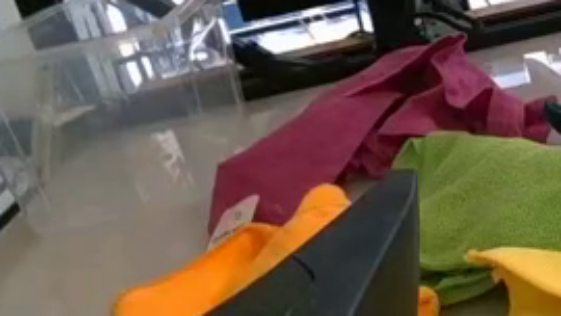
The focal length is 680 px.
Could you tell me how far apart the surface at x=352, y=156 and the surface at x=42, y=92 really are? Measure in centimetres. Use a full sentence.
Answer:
The distance from the surface at x=352, y=156 to the surface at x=42, y=92 is 23.5 cm.
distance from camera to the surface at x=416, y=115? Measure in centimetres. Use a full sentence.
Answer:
The scene depth at the surface at x=416, y=115 is 49.8 cm.
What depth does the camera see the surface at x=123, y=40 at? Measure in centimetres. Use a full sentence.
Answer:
Judging by eye, the surface at x=123, y=40 is 52.3 cm from the camera.
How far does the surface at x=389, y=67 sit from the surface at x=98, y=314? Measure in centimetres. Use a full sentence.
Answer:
Taking depth into account, the surface at x=98, y=314 and the surface at x=389, y=67 are 27.0 cm apart.
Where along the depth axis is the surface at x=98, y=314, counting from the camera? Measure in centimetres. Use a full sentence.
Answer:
The surface at x=98, y=314 appears at a camera distance of 47.5 cm.
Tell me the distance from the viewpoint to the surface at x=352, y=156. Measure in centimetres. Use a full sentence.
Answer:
The camera sees the surface at x=352, y=156 at a depth of 52.3 cm.
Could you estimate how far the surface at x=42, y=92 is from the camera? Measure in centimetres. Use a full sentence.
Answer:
The surface at x=42, y=92 appears at a camera distance of 55.9 cm.
